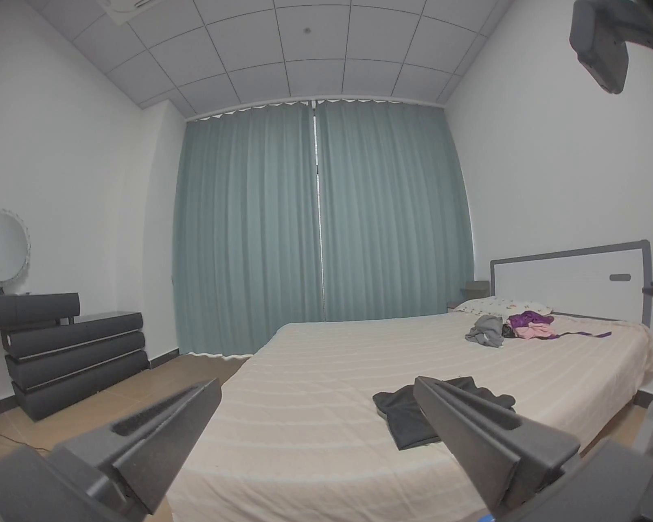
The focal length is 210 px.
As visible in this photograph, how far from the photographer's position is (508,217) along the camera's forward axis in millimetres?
1534

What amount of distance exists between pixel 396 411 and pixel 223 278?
6.578 feet

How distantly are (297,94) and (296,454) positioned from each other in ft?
9.763

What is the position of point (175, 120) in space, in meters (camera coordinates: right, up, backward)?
(-1.780, 1.736, -1.934)

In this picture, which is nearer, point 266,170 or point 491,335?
point 491,335

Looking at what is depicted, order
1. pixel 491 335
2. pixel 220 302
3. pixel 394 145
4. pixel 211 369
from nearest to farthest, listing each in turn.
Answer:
pixel 491 335 → pixel 211 369 → pixel 220 302 → pixel 394 145

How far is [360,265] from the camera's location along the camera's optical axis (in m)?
2.034

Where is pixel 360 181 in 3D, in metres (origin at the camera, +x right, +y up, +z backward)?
(0.346, 0.822, -2.112)

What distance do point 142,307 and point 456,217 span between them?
10.743ft

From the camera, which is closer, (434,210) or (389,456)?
(389,456)

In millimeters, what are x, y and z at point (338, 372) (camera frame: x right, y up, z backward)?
(47, -397, -692)

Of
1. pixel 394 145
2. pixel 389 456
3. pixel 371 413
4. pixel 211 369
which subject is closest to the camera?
pixel 389 456

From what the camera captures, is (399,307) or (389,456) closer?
(389,456)

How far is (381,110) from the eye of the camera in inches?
87.32

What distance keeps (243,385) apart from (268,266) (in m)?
1.506

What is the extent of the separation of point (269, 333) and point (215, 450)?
5.689 feet

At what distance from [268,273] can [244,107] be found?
206.9 cm

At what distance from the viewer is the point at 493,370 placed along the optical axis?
1.817 feet

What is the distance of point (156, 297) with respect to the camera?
1.693 m

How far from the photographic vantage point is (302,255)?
202.9 centimetres

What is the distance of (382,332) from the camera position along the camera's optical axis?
4.147 ft

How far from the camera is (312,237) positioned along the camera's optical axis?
2047 mm

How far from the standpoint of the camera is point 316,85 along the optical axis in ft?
6.574
